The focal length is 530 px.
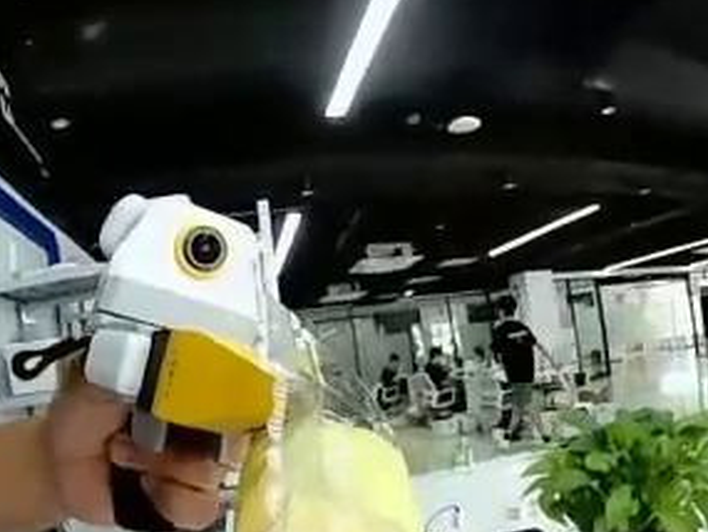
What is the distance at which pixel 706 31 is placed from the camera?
2.33 metres

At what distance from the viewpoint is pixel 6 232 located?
2557 mm

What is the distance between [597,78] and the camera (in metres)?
3.02

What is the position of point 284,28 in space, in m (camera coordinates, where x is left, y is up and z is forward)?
(0.327, 1.198, 2.410)

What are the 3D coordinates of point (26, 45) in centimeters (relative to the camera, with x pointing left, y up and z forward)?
(150.1, 113.3, 198.0)

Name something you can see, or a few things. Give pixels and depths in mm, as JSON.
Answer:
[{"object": "potted plant", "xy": [634, 481], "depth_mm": 627}]

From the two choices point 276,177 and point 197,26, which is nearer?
point 197,26

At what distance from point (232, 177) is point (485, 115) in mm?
1932

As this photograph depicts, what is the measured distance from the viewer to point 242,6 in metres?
2.19

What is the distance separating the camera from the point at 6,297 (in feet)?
7.77

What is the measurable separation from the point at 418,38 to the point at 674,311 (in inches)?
181.23

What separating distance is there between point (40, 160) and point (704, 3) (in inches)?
157.41

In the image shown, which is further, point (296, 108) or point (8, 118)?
point (296, 108)

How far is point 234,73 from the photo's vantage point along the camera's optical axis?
2704mm

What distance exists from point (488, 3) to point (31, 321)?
10.095 feet

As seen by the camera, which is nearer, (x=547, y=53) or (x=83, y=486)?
(x=83, y=486)

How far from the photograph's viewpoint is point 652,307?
540.4 cm

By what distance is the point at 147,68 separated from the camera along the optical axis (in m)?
2.47
